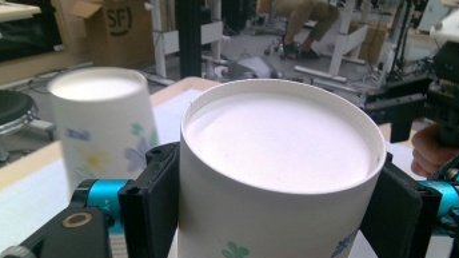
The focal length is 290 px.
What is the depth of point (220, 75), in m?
2.33
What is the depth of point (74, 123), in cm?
15.5
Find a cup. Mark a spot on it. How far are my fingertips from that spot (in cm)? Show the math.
Where the fingertips would meet: pixel (265, 176), depth: about 11.2 cm
Cup: pixel (276, 201), depth: about 6.7 cm
Ahead = object depth - fingertip depth = 6.7 - 11.2 = -4.5 cm
Right of the fingertips: about -0.2 cm
Down from the fingertips: about 0.3 cm
Distance = sqrt(ahead^2 + right^2 + down^2) = sqrt((-4.5)^2 + (-0.2)^2 + 0.3^2) = 4.5 cm
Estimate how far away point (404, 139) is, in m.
0.27
